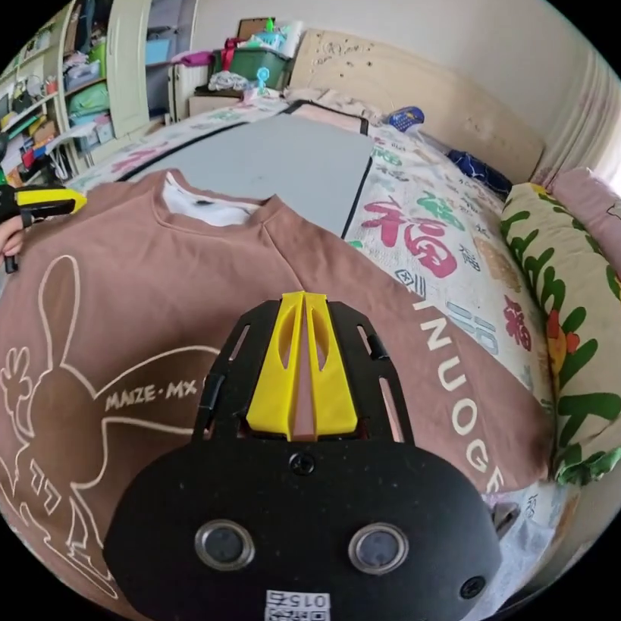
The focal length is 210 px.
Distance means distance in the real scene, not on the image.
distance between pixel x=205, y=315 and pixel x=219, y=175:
48.4 cm
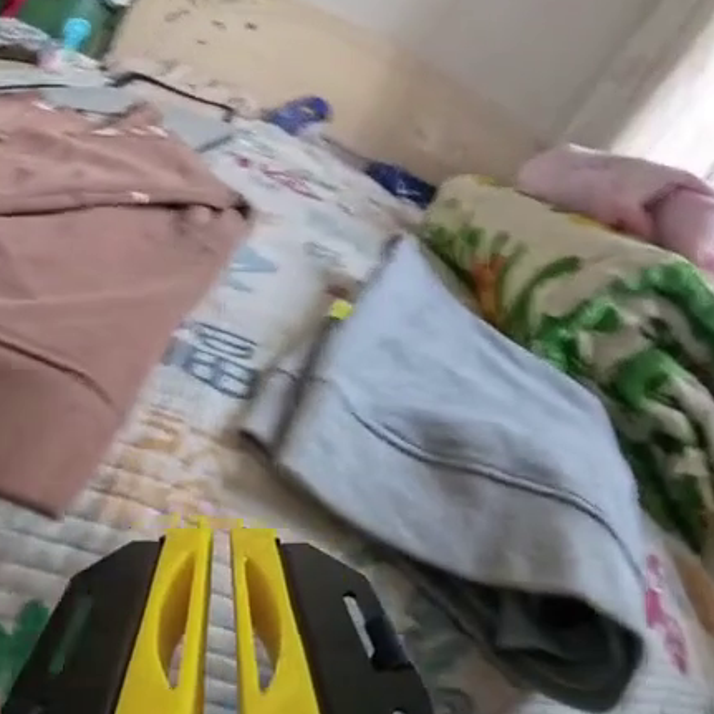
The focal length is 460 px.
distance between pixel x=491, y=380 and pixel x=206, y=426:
39.9 cm
